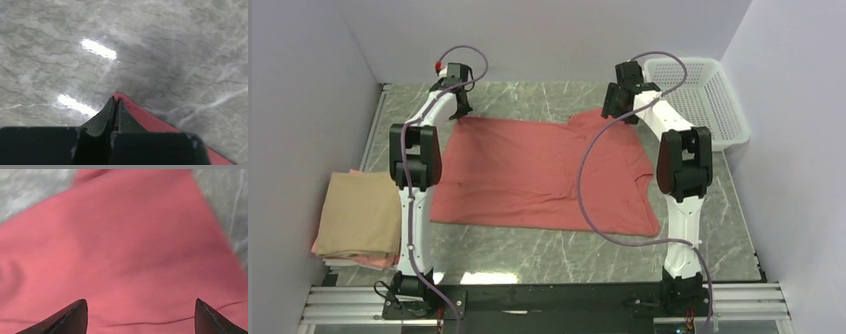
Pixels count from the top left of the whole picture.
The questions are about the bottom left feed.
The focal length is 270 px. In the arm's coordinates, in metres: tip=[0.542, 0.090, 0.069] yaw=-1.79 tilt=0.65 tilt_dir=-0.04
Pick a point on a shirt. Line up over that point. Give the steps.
Shirt: pixel (130, 260)
Where the gripper would land: (152, 282)
Error right in the picture: about -0.016 m
Error up in the picture: about 0.016 m
Picture right, in the arm's axes = (cos(yaw), sin(yaw)) = (cos(-1.79), sin(-1.79)) = (-0.217, -0.976)
Picture up, in the arm's axes = (-sin(yaw), cos(yaw)) = (0.976, -0.217)
Move = error right * picture right + error up * picture up = -0.016 * (-0.217, -0.976) + 0.016 * (0.976, -0.217) = (0.019, 0.012) m
Target = tip + move = (0.542, 0.090) + (0.019, 0.012) = (0.561, 0.102) m
Length of the move = sqrt(0.019^2 + 0.012^2) = 0.022 m
Lined up already (within 0.02 m)? 0.022 >= 0.02, so no
